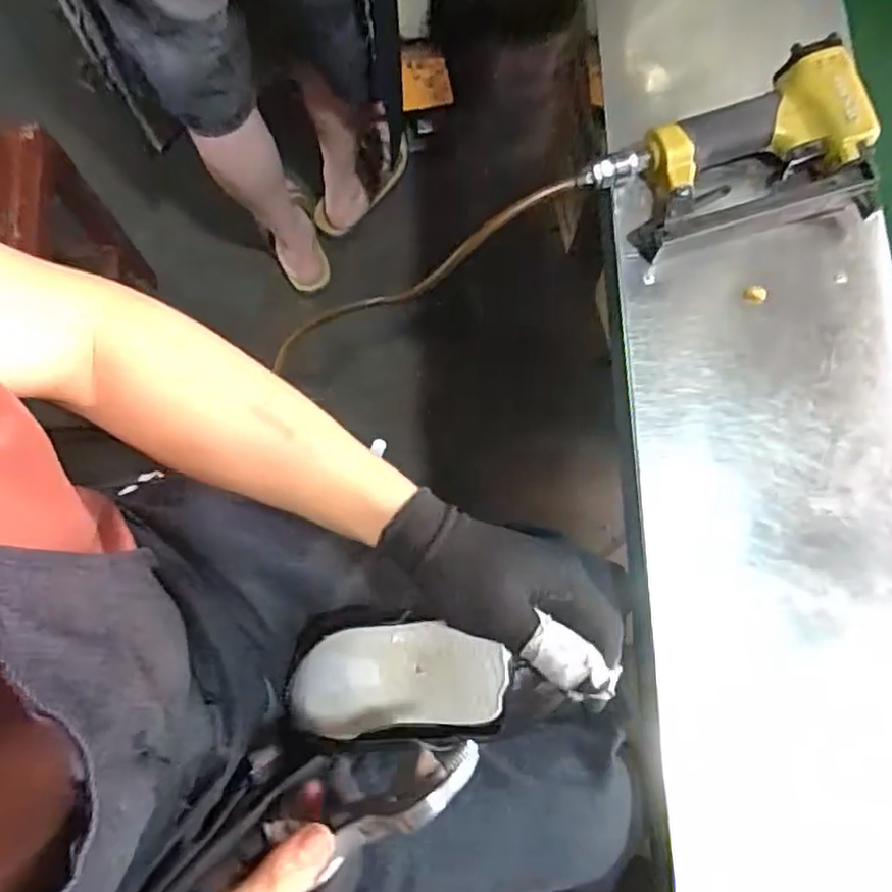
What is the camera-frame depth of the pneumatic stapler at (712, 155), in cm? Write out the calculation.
Opposite edges: (631, 245), (875, 107)
True span across the view ≈ 22.2 cm
Span in pixels = √((875 - 631)² + (245 - 107)²) = 280 px
Focal length ≈ 670 px
Distance = focal length × true span / span in pixels = 670 × 22.2 / 280 = 53.1 cm
